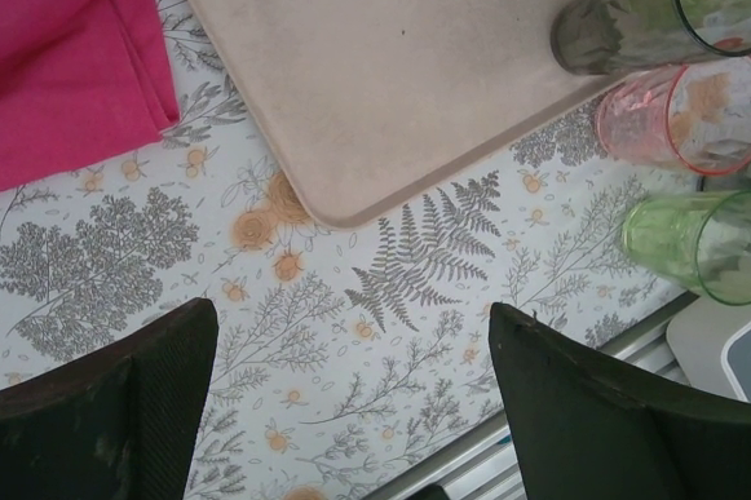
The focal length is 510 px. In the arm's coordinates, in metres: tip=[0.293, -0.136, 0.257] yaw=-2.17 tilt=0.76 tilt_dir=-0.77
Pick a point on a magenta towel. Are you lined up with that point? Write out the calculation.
Magenta towel: pixel (54, 69)
Going straight down, the gripper lands at: (304, 232)
Error right in the picture ~ -0.162 m
Error up in the picture ~ 0.112 m
Picture right, in the arm's axes = (cos(yaw), sin(yaw)) = (cos(-2.17), sin(-2.17)) = (-0.564, -0.826)
Picture up, in the arm's axes = (-sin(yaw), cos(yaw)) = (0.826, -0.564)
Move = error right * picture right + error up * picture up = -0.162 * (-0.564, -0.826) + 0.112 * (0.826, -0.564) = (0.184, 0.071) m
Target = tip + move = (0.293, -0.136) + (0.184, 0.071) = (0.477, -0.065) m
Distance to move = sqrt(0.184**2 + 0.071**2) = 0.197 m
Lined up (within 0.02 m)? 0.197 >= 0.02, so no
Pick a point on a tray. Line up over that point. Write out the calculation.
Tray: pixel (387, 60)
Going straight down, the gripper lands at: (304, 232)
Error right in the picture ~ 0.064 m
Error up in the picture ~ 0.128 m
Picture right, in the arm's axes = (cos(yaw), sin(yaw)) = (cos(-2.17), sin(-2.17)) = (-0.564, -0.826)
Picture up, in the arm's axes = (-sin(yaw), cos(yaw)) = (0.826, -0.564)
Move = error right * picture right + error up * picture up = 0.064 * (-0.564, -0.826) + 0.128 * (0.826, -0.564) = (0.070, -0.125) m
Target = tip + move = (0.293, -0.136) + (0.070, -0.125) = (0.363, -0.261) m
Distance to move = sqrt(0.070**2 + (-0.125)**2) = 0.143 m
Lined up to begin with (within 0.02 m)? 0.143 >= 0.02, so no
